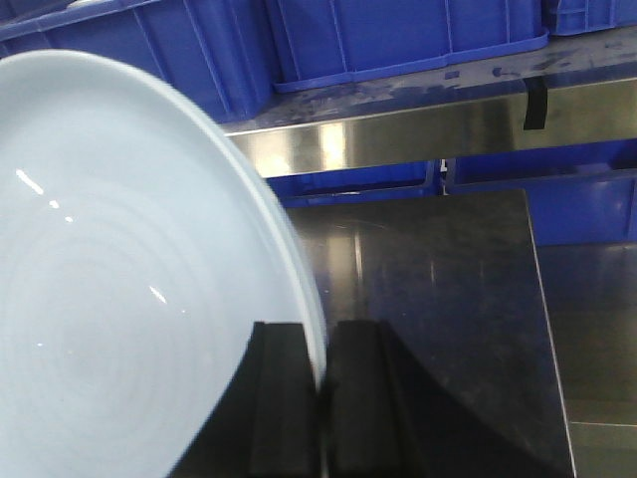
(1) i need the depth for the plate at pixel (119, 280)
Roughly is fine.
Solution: approx. 16 cm
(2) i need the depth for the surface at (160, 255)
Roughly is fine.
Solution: approx. 15 cm
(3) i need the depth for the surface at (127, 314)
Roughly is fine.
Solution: approx. 16 cm
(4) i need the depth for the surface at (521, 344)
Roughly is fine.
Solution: approx. 36 cm
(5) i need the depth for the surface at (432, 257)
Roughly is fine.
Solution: approx. 46 cm
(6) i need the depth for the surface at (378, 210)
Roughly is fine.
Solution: approx. 54 cm
